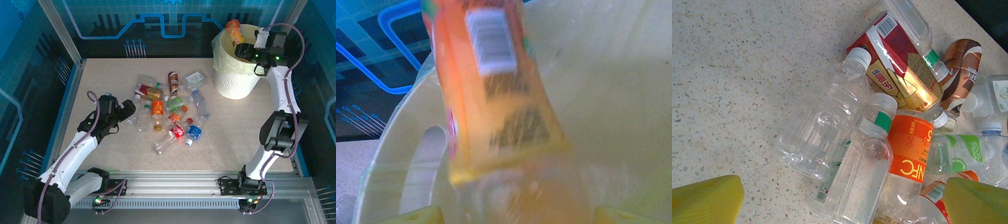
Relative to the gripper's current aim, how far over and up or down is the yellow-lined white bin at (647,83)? right 11.7 cm / up 2.9 cm
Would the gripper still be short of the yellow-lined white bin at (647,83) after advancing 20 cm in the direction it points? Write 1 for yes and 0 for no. 0
